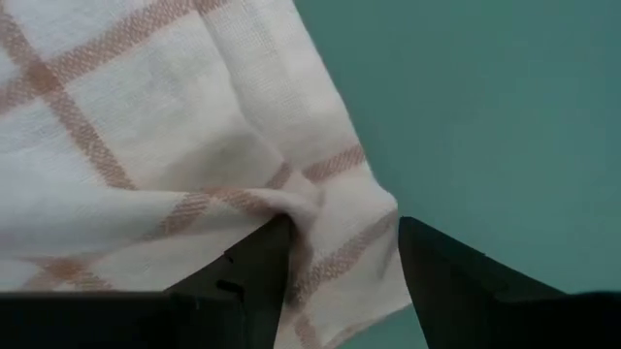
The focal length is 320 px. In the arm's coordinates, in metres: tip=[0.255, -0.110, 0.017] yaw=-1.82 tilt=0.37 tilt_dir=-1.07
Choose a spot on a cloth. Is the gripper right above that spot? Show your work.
Cloth: pixel (296, 209)
Spot straight below the gripper: (325, 216)
Gap right in the picture ≈ -0.015 m
Gap up in the picture ≈ 0.006 m
Picture right, in the arm's axes = (cos(yaw), sin(yaw)) = (cos(-1.82), sin(-1.82)) = (-0.247, -0.969)
Picture up, in the arm's axes = (-sin(yaw), cos(yaw)) = (0.969, -0.247)
Move = gap right * picture right + gap up * picture up = -0.015 * (-0.247, -0.969) + 0.006 * (0.969, -0.247) = (0.010, 0.013) m
New position = tip + move = (0.255, -0.110) + (0.010, 0.013) = (0.265, -0.097) m
Length of the move = sqrt(0.010^2 + 0.013^2) = 0.016 m
Lined up (within 0.02 m)? 0.016 < 0.02, so yes
